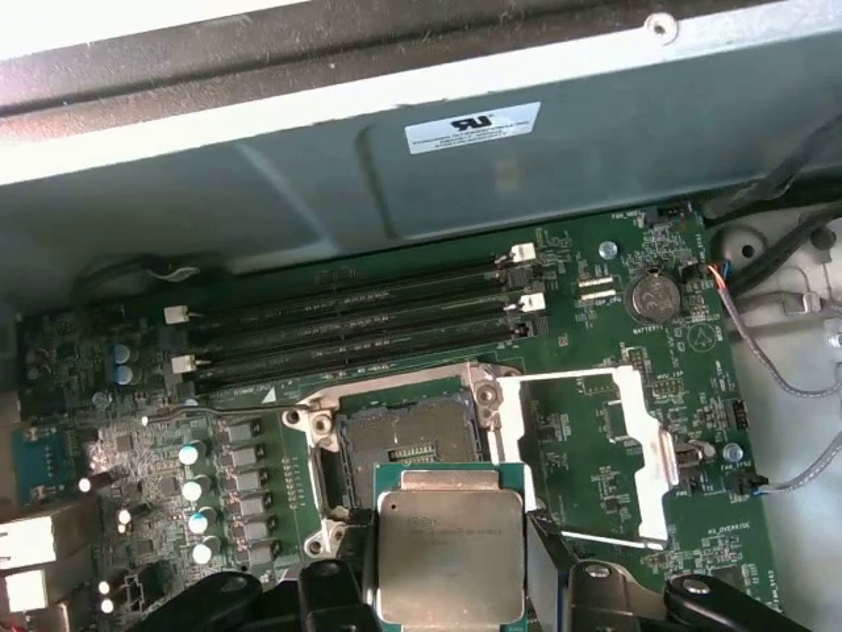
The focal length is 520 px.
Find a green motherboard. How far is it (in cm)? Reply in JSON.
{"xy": [571, 296], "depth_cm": 22.5}
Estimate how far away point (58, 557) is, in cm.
19.6
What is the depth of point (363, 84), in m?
0.08
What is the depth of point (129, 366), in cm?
22.4
